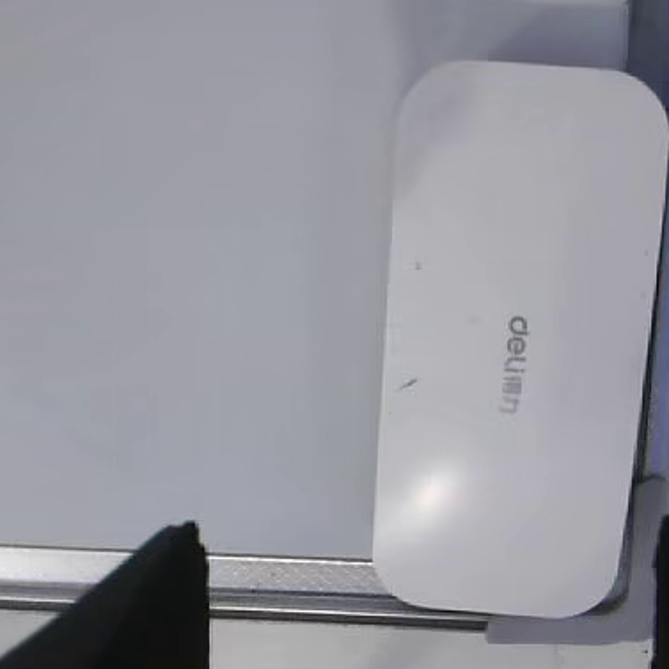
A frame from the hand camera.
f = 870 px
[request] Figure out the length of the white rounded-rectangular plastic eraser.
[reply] 13.4 cm
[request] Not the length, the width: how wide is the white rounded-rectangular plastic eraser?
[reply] 6.2 cm
